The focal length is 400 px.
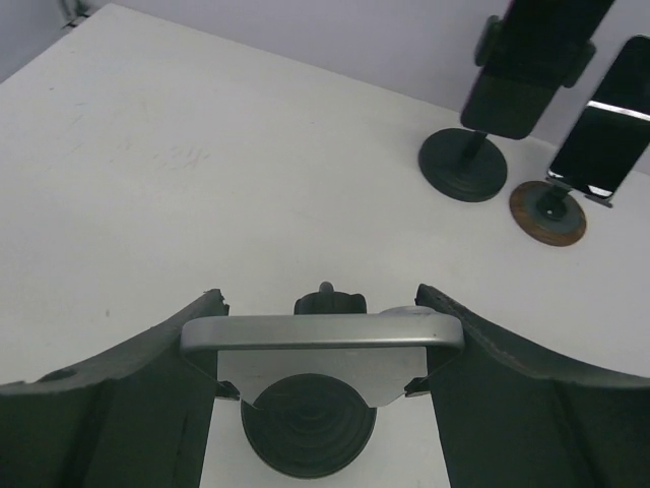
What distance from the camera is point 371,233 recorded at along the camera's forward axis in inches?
17.08

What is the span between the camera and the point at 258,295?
1.249 ft

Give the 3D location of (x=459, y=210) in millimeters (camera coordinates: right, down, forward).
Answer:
(157, -45, 465)

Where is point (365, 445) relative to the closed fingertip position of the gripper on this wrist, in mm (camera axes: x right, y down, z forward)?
(33, 142, 172)

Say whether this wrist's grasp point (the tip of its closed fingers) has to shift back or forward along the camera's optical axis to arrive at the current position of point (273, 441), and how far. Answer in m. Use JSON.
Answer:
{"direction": "forward", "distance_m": 0.162}

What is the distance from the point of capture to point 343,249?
1.373 feet

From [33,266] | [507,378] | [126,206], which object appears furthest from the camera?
[126,206]

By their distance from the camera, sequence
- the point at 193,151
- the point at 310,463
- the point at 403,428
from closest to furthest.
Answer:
the point at 310,463 < the point at 403,428 < the point at 193,151

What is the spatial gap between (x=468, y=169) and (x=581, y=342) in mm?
224

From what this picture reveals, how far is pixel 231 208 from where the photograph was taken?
429mm

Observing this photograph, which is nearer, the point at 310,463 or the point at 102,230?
the point at 310,463

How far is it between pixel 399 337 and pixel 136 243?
0.36m

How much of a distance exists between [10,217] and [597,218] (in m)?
0.66

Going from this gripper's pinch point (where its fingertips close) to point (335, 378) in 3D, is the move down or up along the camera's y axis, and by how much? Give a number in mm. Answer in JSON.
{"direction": "down", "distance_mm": 26}

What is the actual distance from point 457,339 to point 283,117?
1.524 feet

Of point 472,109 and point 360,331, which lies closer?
point 360,331

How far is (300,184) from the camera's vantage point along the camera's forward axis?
0.46m

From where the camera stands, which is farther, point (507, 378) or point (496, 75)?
point (496, 75)

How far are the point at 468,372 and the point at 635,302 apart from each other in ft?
1.47

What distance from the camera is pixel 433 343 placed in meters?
0.10

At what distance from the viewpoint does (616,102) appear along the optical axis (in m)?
0.38

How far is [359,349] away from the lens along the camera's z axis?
9.8 centimetres

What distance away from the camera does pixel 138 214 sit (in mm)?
412

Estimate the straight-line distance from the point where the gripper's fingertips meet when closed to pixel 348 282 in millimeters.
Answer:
252

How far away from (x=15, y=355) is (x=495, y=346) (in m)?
0.39

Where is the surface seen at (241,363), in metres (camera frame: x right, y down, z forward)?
(-0.023, 0.031, 0.107)

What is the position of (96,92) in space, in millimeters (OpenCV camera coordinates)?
(-290, -199, 496)
